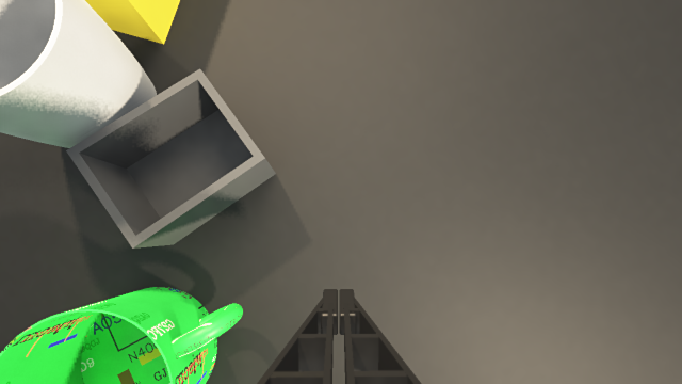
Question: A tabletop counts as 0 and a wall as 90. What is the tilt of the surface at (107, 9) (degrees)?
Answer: Roughly 90°.

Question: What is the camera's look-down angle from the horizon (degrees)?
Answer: Roughly 81°.

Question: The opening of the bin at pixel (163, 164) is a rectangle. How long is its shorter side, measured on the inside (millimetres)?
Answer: Roughly 59 millimeters.

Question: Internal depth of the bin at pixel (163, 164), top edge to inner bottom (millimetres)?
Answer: Roughly 45 millimeters.

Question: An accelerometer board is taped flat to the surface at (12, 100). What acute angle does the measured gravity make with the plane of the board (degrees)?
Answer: Roughly 0°.

